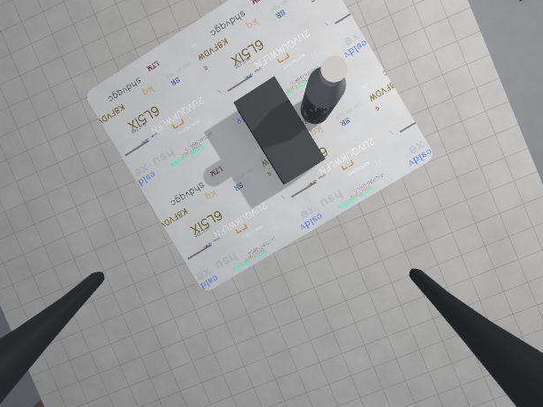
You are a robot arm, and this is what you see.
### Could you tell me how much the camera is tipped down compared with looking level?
86°

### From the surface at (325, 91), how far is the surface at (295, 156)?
11 cm

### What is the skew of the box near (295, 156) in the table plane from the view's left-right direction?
58°

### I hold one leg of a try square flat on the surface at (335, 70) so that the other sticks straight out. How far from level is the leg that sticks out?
90°

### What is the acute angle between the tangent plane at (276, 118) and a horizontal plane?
0°

